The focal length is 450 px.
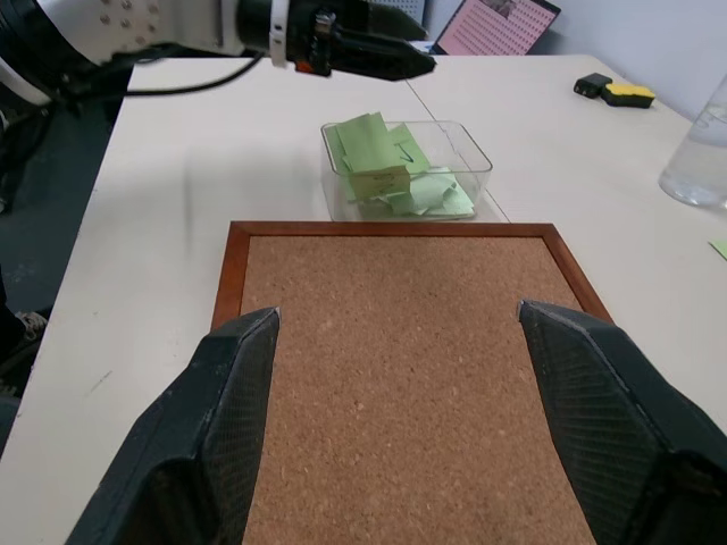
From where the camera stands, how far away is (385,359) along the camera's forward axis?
0.945ft

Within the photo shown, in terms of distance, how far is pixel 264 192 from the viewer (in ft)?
1.364

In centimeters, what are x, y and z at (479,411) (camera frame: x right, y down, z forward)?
(7.2, 8.2, 26.6)

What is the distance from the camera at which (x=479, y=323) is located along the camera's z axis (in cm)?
31.7

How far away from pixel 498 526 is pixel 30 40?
39.1cm

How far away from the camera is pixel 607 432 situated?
0.222 ft

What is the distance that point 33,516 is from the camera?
211 millimetres

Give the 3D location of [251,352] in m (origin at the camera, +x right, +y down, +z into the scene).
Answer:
(-0.019, 0.014, 0.079)

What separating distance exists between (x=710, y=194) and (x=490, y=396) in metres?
0.375

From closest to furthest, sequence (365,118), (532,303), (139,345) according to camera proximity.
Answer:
(532,303)
(139,345)
(365,118)

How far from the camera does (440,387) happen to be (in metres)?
0.276

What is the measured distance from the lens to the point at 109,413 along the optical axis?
0.824ft

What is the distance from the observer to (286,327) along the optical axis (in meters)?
0.301

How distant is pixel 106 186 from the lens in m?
0.405

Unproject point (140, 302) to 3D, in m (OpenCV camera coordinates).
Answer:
(-0.152, 0.021, 0.311)

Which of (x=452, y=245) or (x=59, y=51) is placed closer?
(x=59, y=51)

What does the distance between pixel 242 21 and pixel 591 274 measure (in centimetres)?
32.6

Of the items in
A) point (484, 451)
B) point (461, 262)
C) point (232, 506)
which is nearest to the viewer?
point (232, 506)

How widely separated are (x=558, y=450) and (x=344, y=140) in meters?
0.373

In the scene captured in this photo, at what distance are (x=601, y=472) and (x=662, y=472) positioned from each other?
13 millimetres

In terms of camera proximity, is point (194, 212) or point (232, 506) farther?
point (194, 212)

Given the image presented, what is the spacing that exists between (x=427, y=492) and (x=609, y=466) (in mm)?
183

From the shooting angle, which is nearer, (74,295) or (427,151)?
(74,295)
